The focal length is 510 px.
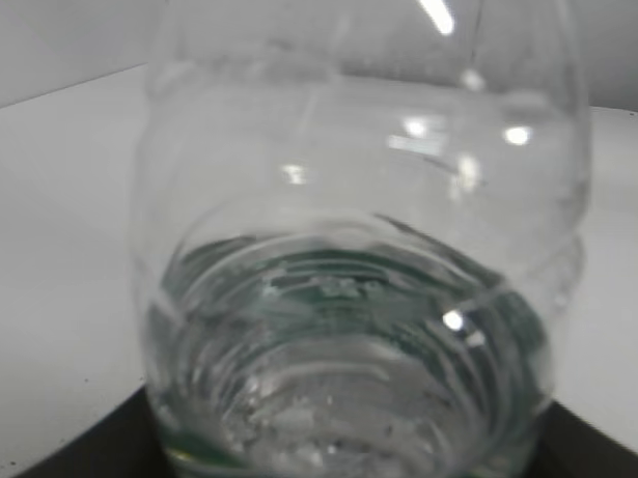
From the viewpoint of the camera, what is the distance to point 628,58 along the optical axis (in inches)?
19.75

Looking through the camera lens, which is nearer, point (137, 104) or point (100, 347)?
point (100, 347)

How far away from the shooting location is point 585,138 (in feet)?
1.42

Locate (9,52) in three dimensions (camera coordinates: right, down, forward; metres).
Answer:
(-0.257, -0.155, 0.424)

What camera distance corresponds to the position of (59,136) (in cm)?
38.9

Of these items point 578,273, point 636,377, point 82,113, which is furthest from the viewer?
point 82,113

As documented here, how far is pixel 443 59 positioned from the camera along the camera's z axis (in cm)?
48.3

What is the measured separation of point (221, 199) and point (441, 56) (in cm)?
28.6

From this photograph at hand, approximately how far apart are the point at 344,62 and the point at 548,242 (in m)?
0.28

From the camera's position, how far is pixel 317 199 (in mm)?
324

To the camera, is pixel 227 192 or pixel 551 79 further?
pixel 551 79

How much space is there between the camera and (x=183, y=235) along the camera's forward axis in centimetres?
28.1

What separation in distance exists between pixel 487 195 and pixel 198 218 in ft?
0.61

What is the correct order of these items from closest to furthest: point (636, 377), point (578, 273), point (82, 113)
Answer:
point (636, 377) < point (578, 273) < point (82, 113)

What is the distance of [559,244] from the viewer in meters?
0.29

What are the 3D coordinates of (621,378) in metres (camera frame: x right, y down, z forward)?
(0.121, 0.056, 0.206)

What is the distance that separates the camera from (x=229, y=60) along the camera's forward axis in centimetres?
47.4

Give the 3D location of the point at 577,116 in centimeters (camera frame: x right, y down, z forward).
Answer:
(23.7, -11.3, 46.8)

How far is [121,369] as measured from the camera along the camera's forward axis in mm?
200

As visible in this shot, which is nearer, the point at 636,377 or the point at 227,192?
the point at 636,377

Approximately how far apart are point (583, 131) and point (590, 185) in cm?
10.6

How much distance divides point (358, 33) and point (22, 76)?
0.992 ft

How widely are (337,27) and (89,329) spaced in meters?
0.38
